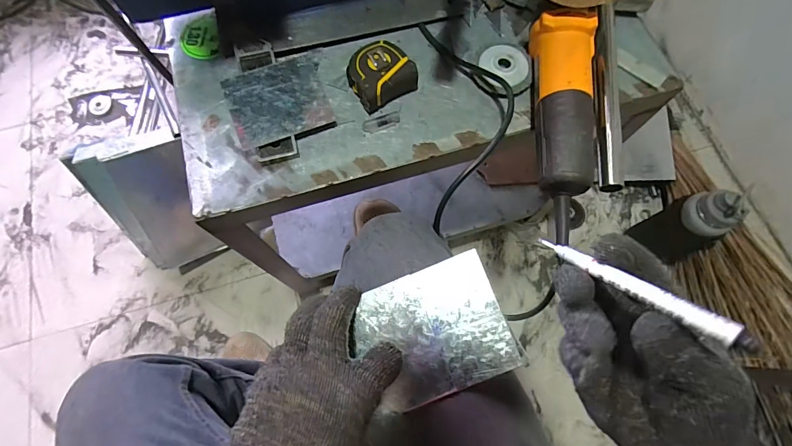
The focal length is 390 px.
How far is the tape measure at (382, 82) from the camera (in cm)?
45.7
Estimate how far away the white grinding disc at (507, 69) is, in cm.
47.2
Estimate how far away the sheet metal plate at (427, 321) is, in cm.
31.8
